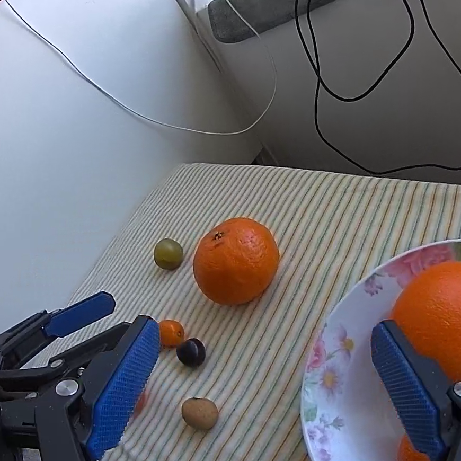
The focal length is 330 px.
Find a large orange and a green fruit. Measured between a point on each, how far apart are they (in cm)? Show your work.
Large orange: pixel (235, 261), depth: about 23.9 cm
Green fruit: pixel (168, 251), depth: about 33.4 cm
Difference in the image plane: about 7.9 cm
Depth difference = 33.4 - 23.9 = 9.5 cm
Straight-line distance = sqrt(difference in the image plane^2 + depth difference^2) = sqrt(7.9^2 + 9.5^2) = 12.4 cm
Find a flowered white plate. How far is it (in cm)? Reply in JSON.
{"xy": [365, 440], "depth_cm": 15.0}
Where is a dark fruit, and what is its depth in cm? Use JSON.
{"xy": [191, 352], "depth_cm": 24.6}
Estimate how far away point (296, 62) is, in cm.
43.8
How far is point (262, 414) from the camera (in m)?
0.200
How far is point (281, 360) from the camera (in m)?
0.223
